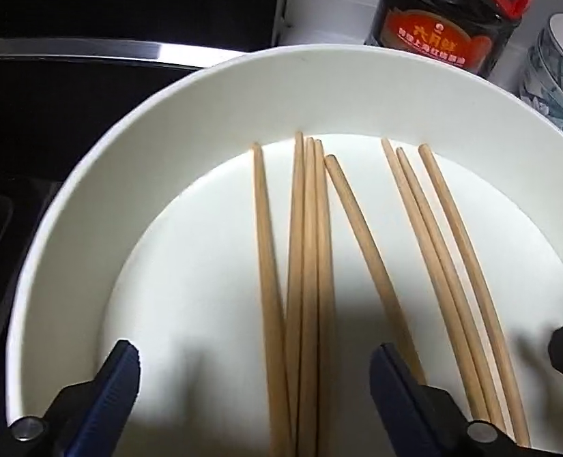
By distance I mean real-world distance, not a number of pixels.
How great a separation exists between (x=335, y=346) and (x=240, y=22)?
232mm

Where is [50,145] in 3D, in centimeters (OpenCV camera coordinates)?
(-15.3, -5.7, 24.5)

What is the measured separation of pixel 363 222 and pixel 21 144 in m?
0.228

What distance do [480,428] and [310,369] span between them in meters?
0.097

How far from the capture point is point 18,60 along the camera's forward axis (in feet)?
0.964

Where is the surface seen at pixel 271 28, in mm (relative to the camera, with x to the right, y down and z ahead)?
(-6, -146, 281)

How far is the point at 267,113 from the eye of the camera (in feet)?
0.691

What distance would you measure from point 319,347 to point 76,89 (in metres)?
0.255

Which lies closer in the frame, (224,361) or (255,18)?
(224,361)

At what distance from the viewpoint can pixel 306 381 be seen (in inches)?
6.34

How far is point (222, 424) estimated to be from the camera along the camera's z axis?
5.94 inches

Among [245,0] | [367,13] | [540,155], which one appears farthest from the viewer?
[367,13]

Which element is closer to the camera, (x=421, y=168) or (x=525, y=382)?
(x=525, y=382)

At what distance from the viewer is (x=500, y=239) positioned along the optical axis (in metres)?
0.219

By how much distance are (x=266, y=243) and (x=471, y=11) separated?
194 mm

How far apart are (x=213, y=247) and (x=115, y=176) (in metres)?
0.058

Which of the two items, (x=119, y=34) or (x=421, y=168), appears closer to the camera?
(x=421, y=168)

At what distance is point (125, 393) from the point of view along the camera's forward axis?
0.313ft

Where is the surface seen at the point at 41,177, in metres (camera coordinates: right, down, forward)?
(-0.148, -0.033, 0.229)

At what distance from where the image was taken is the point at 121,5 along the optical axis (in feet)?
0.886

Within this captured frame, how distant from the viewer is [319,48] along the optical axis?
0.631 feet

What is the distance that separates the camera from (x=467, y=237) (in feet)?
0.694

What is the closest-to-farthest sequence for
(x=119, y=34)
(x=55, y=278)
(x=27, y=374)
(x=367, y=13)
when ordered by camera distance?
1. (x=27, y=374)
2. (x=55, y=278)
3. (x=119, y=34)
4. (x=367, y=13)
